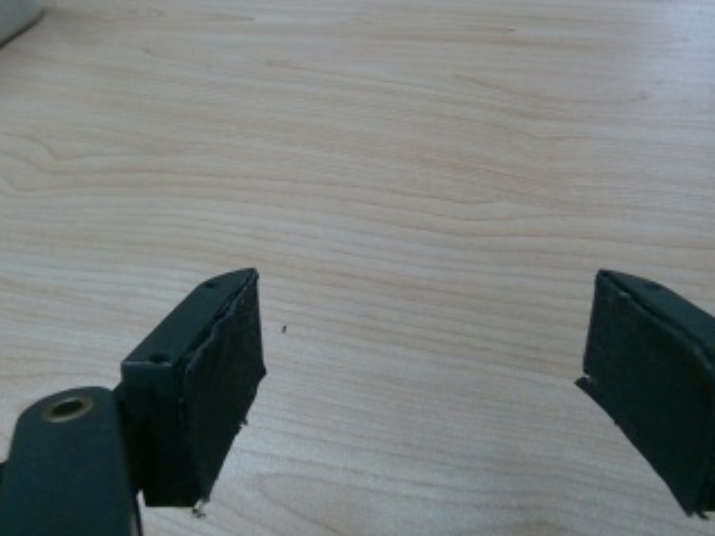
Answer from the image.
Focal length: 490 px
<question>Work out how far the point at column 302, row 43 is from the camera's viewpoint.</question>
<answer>306mm</answer>
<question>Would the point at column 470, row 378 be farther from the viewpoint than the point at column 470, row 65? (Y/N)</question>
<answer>N</answer>
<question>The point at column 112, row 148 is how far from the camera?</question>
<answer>255mm</answer>
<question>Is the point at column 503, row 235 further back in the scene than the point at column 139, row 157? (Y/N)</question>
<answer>N</answer>
